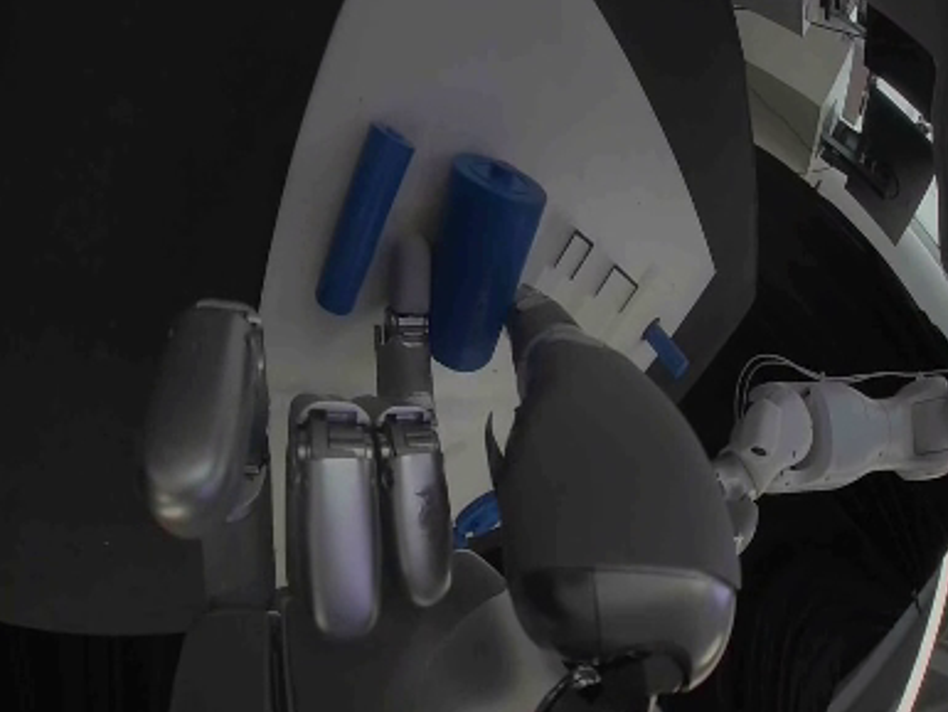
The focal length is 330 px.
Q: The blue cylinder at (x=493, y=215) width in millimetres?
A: Around 29 mm.
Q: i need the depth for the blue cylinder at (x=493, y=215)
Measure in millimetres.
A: Around 96 mm.
